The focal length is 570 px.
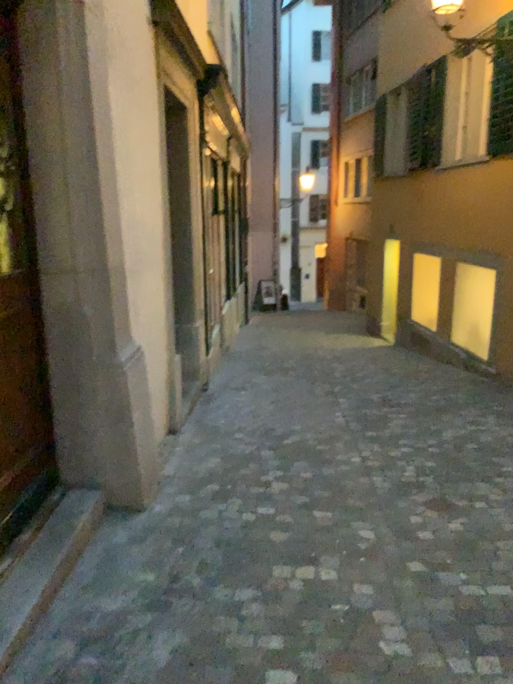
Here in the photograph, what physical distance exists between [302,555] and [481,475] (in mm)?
1647

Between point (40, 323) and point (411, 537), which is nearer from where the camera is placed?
point (40, 323)

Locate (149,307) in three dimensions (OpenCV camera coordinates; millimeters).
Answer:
(-687, -177, 3707)

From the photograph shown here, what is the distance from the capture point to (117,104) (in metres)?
3.26

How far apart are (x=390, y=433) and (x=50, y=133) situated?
3333mm

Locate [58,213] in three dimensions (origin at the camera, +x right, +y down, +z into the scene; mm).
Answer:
(-909, -558, 2639)

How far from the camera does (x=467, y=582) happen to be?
2422 mm

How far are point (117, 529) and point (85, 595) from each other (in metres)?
0.55

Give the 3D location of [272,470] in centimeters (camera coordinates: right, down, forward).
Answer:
(11, 88, 369)

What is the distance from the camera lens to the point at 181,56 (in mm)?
4402

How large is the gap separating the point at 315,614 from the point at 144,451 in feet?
4.20

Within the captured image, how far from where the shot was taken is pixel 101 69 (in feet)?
8.75

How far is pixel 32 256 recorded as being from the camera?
255cm

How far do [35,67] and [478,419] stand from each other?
14.0 feet

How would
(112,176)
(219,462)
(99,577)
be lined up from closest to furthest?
(99,577) → (112,176) → (219,462)

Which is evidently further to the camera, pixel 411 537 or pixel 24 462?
pixel 411 537

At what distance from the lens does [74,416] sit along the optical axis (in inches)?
113

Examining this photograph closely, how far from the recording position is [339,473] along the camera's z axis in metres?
3.69

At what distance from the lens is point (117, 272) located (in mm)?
2893

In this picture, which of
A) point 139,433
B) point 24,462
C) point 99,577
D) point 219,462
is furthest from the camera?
point 219,462

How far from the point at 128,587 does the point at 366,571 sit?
3.33ft

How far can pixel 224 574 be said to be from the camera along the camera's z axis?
2420 mm

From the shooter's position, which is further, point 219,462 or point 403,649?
point 219,462
